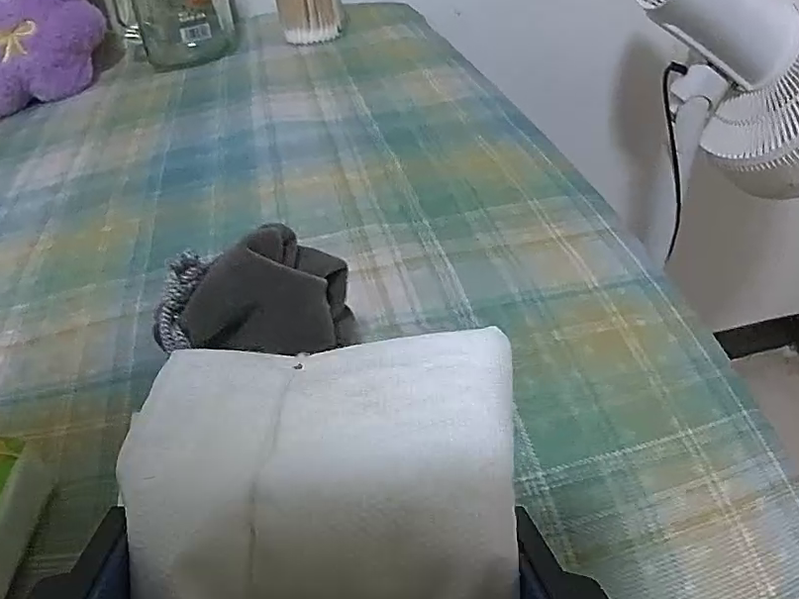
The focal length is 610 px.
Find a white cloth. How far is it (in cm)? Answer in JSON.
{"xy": [341, 491], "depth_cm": 10.2}
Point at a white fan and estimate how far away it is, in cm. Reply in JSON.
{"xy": [792, 98], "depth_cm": 38.9}
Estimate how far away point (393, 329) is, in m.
0.207
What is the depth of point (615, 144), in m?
0.686
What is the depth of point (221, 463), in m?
0.110
